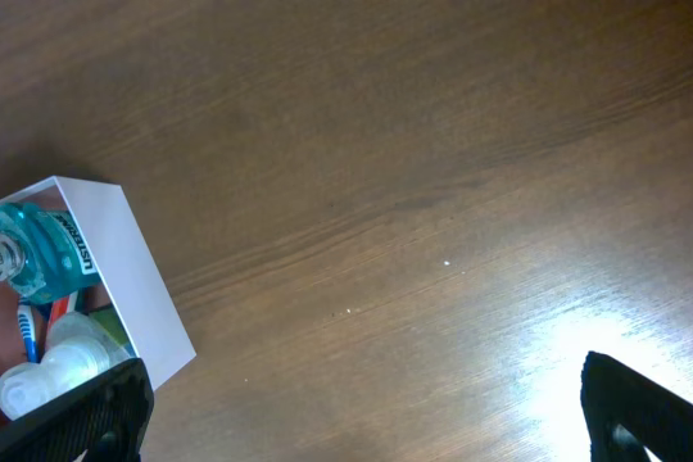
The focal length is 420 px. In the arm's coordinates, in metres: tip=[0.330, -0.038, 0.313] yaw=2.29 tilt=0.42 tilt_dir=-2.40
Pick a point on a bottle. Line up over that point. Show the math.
Bottle: at (27, 252)
Where the gripper would land: (355, 262)
Offset right in the image ≈ -0.227 m
Offset up in the image ≈ 0.018 m
Image right, in the arm's axes = (cos(yaw), sin(yaw)) = (cos(2.29), sin(2.29)) = (-0.659, 0.752)
Image up, in the arm's axes = (-sin(yaw), cos(yaw)) = (-0.752, -0.659)
Move = offset right × image right + offset up × image up = -0.227 × (-0.659, 0.752) + 0.018 × (-0.752, -0.659) = (0.136, -0.183) m
New position = tip + move = (0.330, -0.038) + (0.136, -0.183) = (0.466, -0.221) m
Length of the move = √(0.136² + (-0.183)²) = 0.228 m
Lined up before moving (within 0.02 m)? 0.228 ≥ 0.02, so no
